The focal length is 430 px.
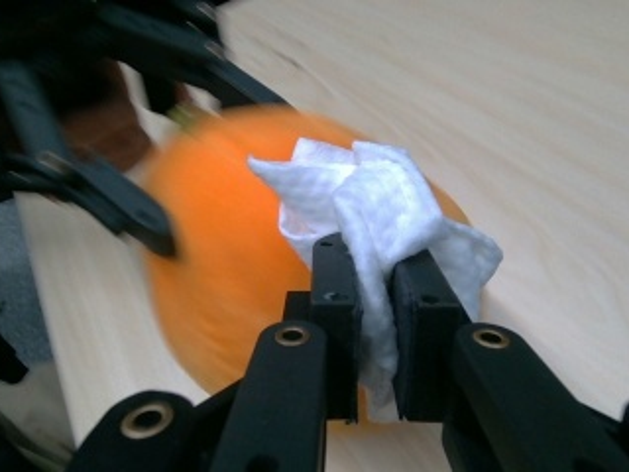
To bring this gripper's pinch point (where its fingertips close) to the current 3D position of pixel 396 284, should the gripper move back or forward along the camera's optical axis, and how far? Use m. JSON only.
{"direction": "back", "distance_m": 0.026}

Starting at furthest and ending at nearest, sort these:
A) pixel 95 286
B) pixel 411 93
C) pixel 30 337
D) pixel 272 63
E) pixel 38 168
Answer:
1. pixel 30 337
2. pixel 272 63
3. pixel 411 93
4. pixel 95 286
5. pixel 38 168

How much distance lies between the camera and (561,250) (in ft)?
0.726

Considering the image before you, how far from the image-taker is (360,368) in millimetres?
87

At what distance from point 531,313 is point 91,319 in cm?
24.4

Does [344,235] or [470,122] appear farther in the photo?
[470,122]

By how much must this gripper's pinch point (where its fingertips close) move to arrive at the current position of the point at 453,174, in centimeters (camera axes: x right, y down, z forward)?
(7.8, -4.6, 16.0)

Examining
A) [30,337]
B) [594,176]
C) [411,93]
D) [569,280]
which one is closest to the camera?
[569,280]

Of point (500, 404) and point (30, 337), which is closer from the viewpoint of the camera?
point (500, 404)

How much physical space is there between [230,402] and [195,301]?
0.060 meters

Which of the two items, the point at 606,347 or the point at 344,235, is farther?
the point at 606,347

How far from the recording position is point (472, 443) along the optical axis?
6.4cm

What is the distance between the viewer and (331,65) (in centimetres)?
38.6

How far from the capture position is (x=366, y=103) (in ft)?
1.113

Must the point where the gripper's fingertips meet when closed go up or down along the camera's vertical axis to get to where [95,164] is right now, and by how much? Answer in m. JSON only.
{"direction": "up", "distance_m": 0.030}

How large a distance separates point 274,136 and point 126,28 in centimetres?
8.4

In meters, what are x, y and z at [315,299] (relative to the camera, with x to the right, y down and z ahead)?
(0.000, 0.011, 0.074)

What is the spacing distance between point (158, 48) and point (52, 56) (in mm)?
40

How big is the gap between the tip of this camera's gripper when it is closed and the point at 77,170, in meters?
0.094

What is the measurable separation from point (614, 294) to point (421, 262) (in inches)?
6.58

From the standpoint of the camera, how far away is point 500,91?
31.5 centimetres

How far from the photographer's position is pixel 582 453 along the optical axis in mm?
45

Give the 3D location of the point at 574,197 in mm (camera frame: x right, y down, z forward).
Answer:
(150, -22, 241)

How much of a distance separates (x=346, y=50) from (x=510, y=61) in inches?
5.71

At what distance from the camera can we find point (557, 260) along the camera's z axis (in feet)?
0.717

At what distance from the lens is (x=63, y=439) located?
0.984 ft

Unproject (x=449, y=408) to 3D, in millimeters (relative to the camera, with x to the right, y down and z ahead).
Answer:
(23, 29, 71)
